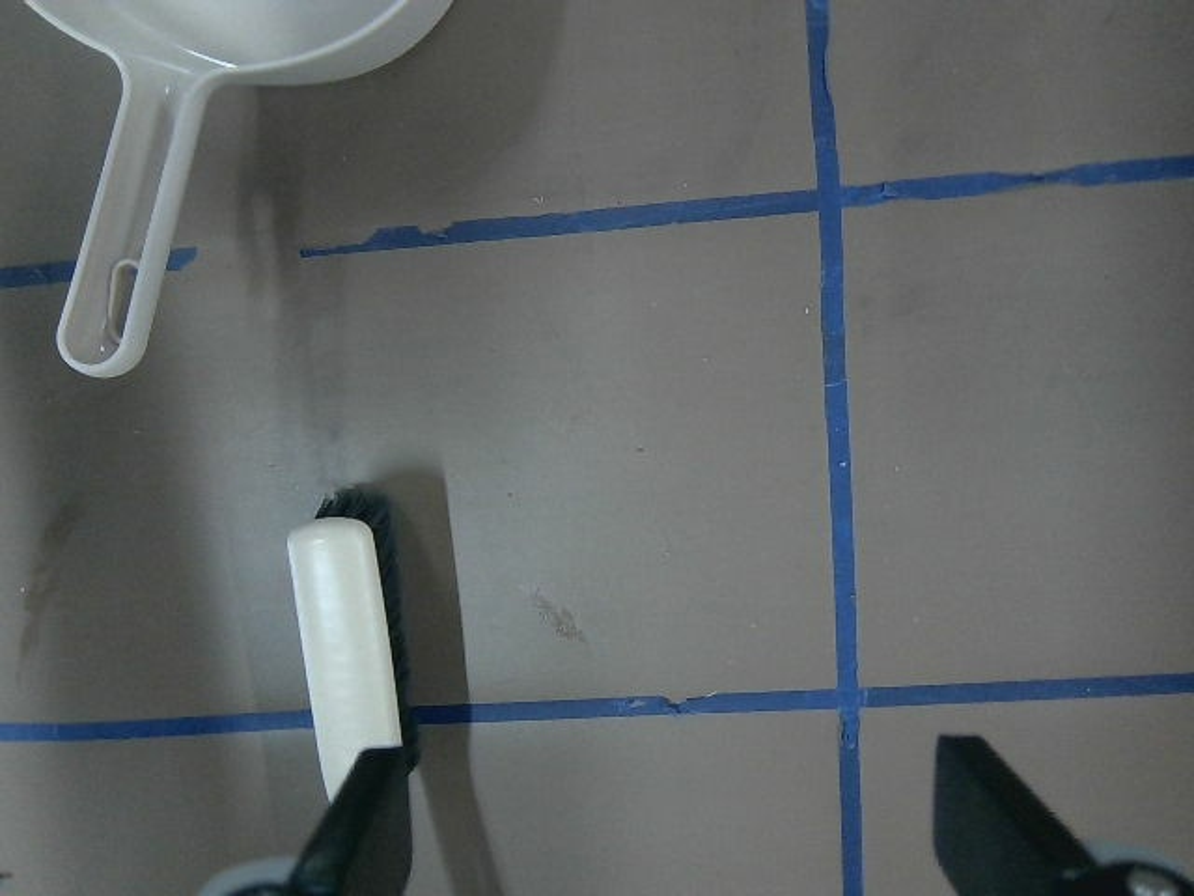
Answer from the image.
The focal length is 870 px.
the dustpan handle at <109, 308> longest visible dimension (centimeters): 13.1
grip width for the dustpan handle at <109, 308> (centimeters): 3.3
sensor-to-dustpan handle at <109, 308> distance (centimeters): 34.8
